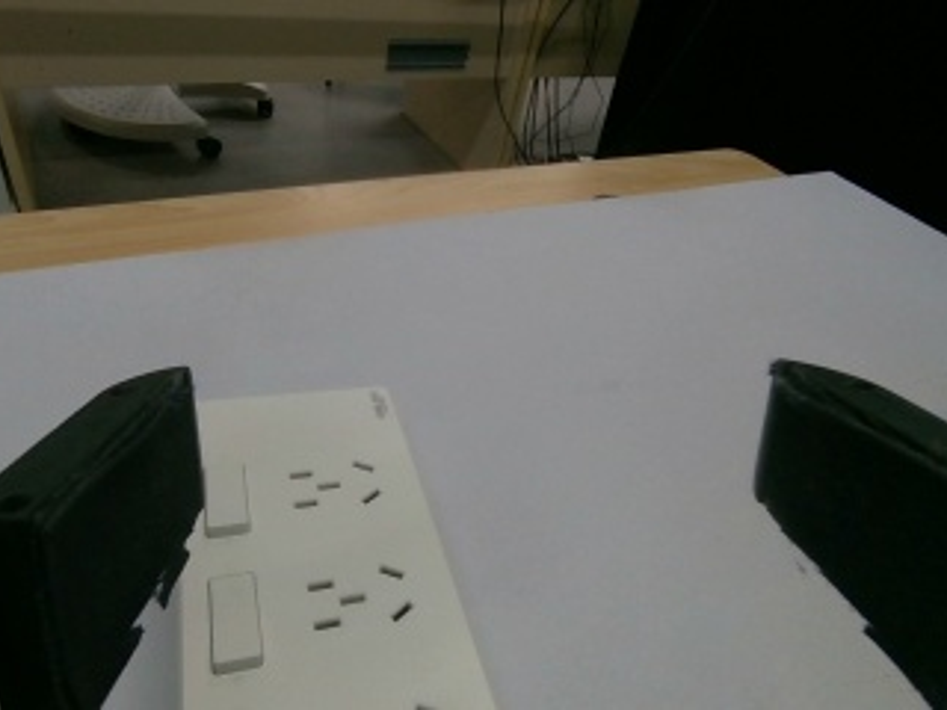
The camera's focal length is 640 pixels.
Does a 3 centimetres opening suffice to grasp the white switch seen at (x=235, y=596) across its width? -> Yes
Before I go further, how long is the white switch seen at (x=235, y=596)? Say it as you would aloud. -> Three centimetres
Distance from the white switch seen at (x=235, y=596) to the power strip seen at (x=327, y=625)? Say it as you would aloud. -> Three centimetres
